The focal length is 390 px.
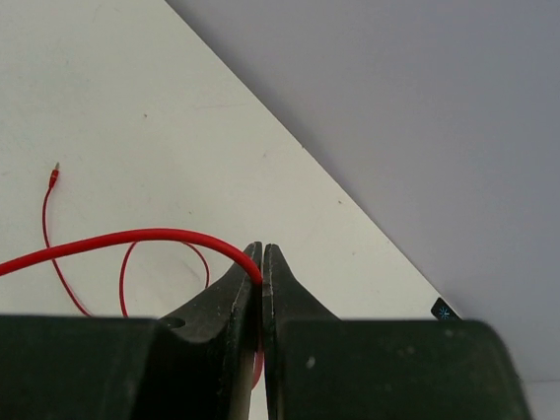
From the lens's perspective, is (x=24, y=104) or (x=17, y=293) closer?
(x=17, y=293)

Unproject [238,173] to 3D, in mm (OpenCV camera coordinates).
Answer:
(-59, -52, 542)

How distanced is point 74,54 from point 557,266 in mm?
673

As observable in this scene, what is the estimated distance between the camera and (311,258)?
52.8cm

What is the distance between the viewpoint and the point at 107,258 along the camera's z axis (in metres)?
0.43

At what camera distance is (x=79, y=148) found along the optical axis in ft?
1.56

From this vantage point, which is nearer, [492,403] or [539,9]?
[492,403]

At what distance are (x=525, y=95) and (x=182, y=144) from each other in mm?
404

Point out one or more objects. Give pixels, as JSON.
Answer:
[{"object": "red cord", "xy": [152, 231]}]

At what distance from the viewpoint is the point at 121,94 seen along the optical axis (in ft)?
1.73

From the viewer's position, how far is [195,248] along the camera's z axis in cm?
47.5

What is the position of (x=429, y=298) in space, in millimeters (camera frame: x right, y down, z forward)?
(223, 132, 574)

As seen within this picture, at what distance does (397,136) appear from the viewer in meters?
0.49

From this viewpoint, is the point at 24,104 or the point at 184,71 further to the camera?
the point at 184,71

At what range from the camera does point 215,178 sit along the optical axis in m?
0.53

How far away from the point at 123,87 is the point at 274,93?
0.22 metres

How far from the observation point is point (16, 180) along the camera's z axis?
17.02 inches

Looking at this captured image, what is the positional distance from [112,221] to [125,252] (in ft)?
0.14
